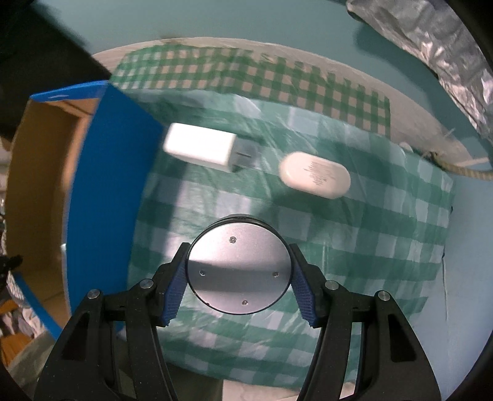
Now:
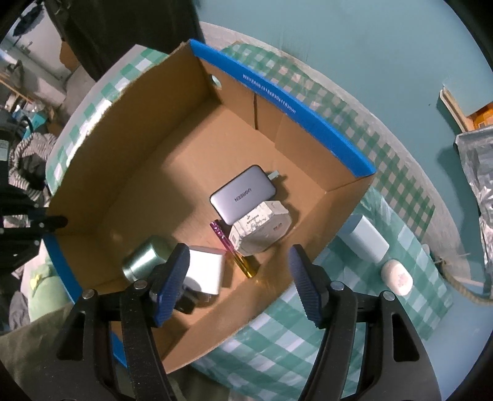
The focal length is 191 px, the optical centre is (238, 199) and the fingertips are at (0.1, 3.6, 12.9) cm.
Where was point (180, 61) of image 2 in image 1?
[34, 111]
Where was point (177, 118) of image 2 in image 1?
[58, 146]
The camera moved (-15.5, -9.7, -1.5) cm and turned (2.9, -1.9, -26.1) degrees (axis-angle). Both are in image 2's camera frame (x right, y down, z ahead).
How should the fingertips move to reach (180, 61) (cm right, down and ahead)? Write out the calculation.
Match in image 1: (34, 111)
Lens distortion: too large to triangulate
Depth ≈ 16.6 cm
Right of the camera ≈ -6.6 cm
Down from the camera ≈ -15.6 cm
From the fingertips = (right, down, depth) - fingertips = (-6.6, -15.6, 16.6) - (0.1, 3.6, 12.9) = (-6.7, -19.2, 3.7) cm
Between the fingers? no
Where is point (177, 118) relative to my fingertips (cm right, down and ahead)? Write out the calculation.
Match in image 1: (58, 146)
Lens distortion: too large to triangulate
Depth ≈ 24.3 cm
Right of the camera ≈ -8.7 cm
Down from the camera ≈ -11.5 cm
From the fingertips = (right, down, depth) - fingertips = (-8.7, -11.5, 24.3) - (0.1, 3.6, 12.9) = (-8.8, -15.1, 11.4) cm
Between the fingers? no
